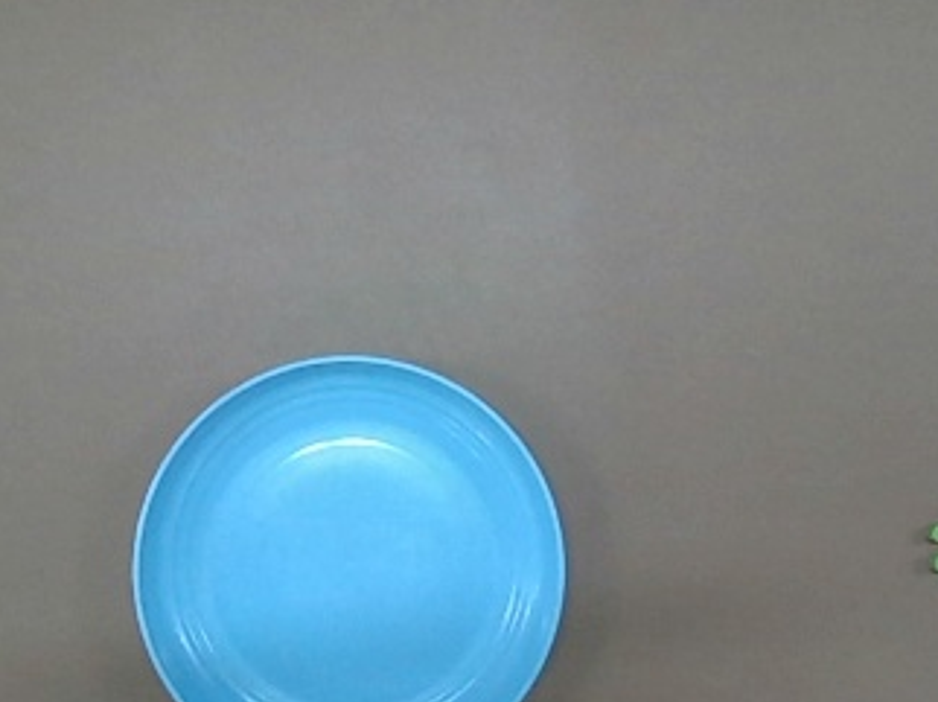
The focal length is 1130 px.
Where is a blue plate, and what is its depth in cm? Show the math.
Pixel: (348, 557)
Edge pixels: (135, 570), (563, 570)
Span in the image = 563 − 135 = 428 px
True span ≈ 19.9 cm
Depth = focal length × true span / span in the image = 1130 × 19.9 / 428 = 52.5 cm
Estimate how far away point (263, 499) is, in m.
0.539
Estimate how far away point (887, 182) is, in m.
0.556
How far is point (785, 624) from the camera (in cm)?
54.8
